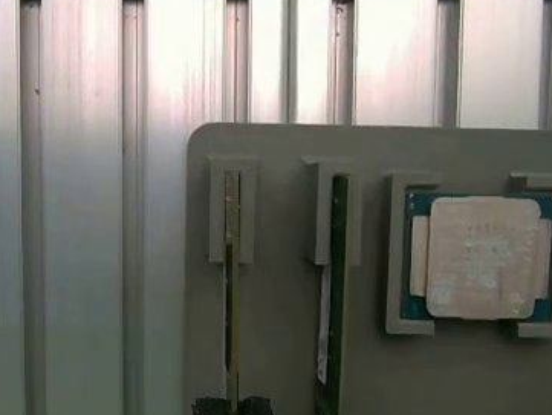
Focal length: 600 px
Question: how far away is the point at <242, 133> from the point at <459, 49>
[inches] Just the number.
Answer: 3.5

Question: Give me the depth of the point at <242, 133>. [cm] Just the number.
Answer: 22.7

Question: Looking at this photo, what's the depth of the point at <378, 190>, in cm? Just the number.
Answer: 23.1

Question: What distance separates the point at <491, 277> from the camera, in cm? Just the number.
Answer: 22.3

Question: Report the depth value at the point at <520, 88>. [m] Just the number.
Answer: 0.245

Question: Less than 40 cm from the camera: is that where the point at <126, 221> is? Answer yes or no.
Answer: Yes.

